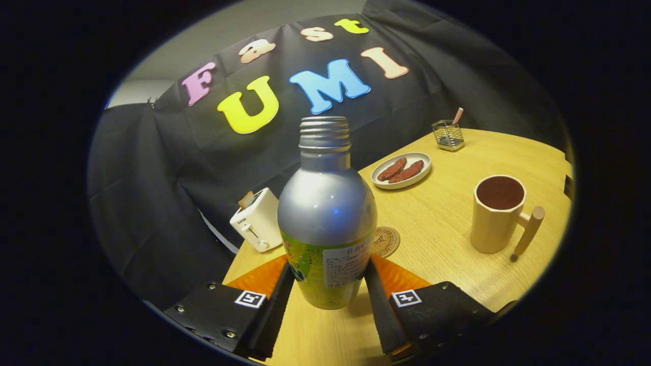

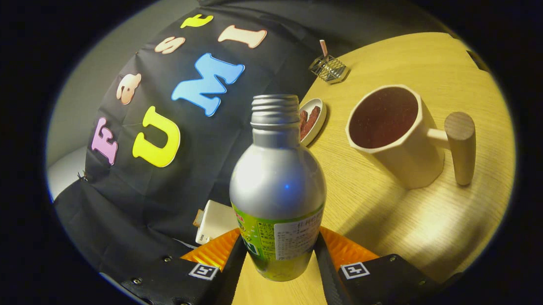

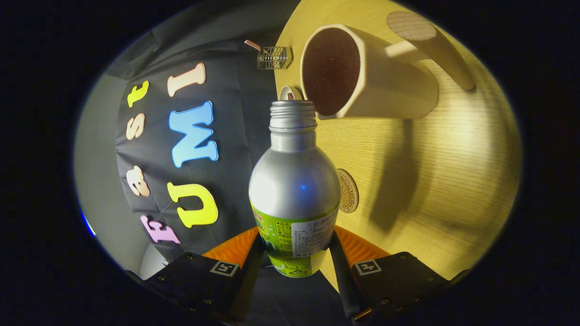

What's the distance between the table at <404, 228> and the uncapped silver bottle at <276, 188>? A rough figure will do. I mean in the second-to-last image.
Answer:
About 7 inches.
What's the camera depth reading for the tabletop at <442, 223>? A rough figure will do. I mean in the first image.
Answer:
About 10 inches.
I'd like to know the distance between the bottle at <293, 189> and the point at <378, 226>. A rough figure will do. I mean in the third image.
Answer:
About 9 inches.
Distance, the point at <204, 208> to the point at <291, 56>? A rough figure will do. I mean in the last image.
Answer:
About 35 inches.
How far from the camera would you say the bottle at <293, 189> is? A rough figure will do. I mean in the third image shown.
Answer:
About 3 inches.
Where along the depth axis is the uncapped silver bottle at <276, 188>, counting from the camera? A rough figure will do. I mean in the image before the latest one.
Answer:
About 3 inches.
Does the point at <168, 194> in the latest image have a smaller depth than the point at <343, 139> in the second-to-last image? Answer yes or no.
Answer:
No.
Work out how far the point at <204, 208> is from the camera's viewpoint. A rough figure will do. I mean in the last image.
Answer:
About 28 inches.
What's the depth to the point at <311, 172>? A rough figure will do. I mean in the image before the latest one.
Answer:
About 3 inches.
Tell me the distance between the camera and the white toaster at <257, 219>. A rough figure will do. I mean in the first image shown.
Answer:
About 16 inches.
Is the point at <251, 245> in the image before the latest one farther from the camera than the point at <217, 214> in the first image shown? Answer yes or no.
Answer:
No.
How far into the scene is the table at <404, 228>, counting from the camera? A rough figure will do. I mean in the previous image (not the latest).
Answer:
About 5 inches.
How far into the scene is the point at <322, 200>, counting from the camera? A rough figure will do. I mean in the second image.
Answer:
About 3 inches.
